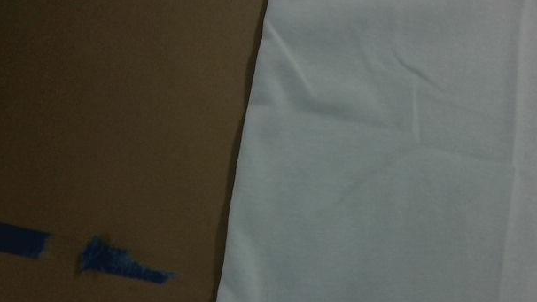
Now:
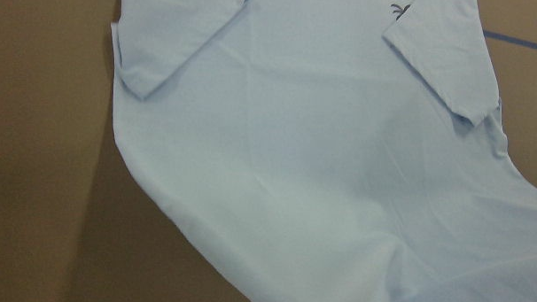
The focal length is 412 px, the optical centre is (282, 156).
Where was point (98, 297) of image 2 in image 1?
[187, 169]
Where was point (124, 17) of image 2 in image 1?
out of view
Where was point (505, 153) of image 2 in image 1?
out of view
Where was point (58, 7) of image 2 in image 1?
out of view
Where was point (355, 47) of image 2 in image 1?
out of view
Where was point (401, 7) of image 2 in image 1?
out of view
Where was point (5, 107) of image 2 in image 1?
out of view
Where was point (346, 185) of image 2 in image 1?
out of view
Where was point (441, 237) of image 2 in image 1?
out of view
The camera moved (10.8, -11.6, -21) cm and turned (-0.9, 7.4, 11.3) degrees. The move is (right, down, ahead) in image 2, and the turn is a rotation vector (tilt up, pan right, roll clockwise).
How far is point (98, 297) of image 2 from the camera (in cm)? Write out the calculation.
Same point in image 1: (187, 169)
Lens distortion: small
With the camera's turn undone = (187, 169) rotated by (0.9, -7.4, -11.3) degrees = (133, 187)
Parallax in y = 187 − 297 = -110 px
Pixels from centre = 187 − 156 = 31 px
Depth = (focal length × move down − pixels from centre × move ahead) ÷ parallax = (412 × (-11.6) − 31 × (-21)) ÷ (-110) = (-4779.2 − (-651)) ÷ (-110) = -4128.2 ÷ (-110) = 37.5 cm
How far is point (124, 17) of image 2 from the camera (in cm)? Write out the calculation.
Same point in image 1: out of view, so can't triangulate
Depth ≈ 42.6 cm
